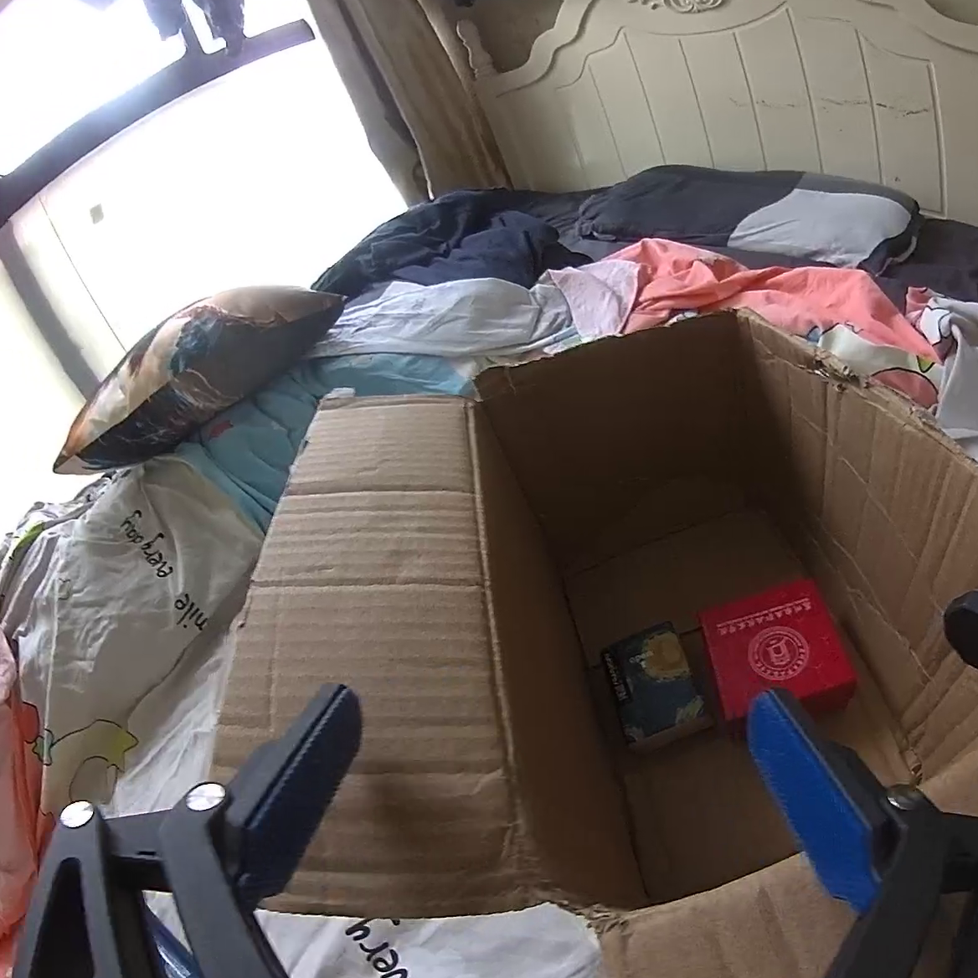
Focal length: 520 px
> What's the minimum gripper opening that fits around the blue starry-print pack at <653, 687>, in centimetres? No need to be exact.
The blue starry-print pack at <653, 687>: about 4 centimetres.
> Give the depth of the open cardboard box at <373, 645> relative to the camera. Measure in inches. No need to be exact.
Roughly 5 inches.
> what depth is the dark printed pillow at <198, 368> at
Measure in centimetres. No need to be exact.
Maybe 45 centimetres.
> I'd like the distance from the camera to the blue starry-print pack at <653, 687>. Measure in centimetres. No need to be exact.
I'd say 26 centimetres.
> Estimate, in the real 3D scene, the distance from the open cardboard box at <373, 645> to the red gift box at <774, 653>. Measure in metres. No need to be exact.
Roughly 0.19 metres.
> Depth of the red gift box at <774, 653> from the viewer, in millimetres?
About 241 millimetres.
